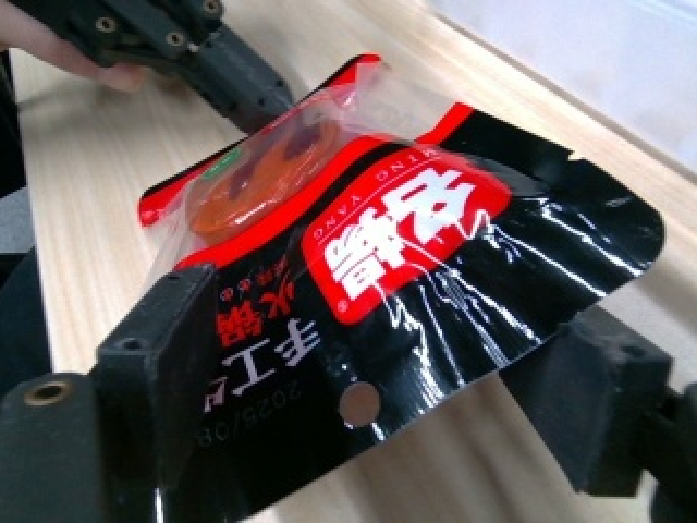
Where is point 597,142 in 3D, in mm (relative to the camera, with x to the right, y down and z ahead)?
(76, -36, 150)

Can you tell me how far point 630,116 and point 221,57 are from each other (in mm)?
132

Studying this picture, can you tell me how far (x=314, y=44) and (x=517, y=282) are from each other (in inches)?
7.30

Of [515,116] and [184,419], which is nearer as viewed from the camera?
[184,419]

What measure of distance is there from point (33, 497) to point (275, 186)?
9.5 cm

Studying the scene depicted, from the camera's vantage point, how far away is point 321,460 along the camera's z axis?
0.077 meters

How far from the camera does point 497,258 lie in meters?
0.073

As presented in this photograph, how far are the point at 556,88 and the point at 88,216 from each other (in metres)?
0.201

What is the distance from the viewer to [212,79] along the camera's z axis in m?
0.170

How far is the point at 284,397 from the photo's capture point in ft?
0.256

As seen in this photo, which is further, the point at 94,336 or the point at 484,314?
the point at 94,336

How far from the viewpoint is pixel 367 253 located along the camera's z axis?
9.8 centimetres

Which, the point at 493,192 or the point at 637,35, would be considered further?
the point at 637,35

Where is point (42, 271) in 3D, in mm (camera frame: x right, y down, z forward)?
(-139, 4, 205)

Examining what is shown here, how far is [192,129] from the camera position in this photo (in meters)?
0.219

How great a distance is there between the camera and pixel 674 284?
0.124 metres

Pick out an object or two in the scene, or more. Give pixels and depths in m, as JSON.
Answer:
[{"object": "packet", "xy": [395, 249], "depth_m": 0.095}]

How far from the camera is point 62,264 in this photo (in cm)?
20.3
